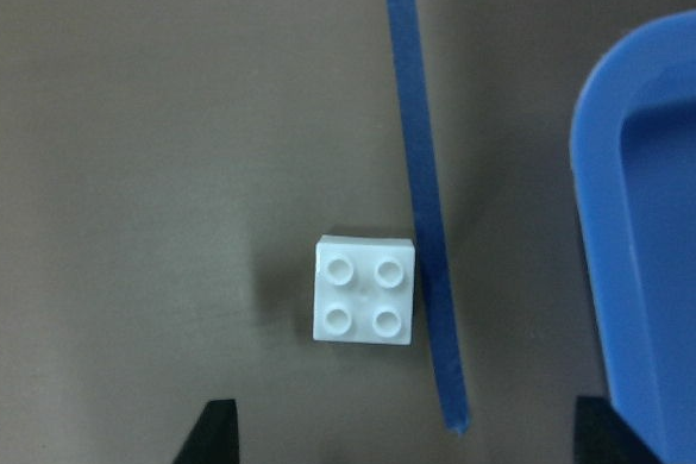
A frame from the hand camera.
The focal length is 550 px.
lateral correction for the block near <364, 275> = left
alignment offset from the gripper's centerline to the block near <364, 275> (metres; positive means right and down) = [-0.013, -0.033]
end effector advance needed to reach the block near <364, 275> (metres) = 0.024
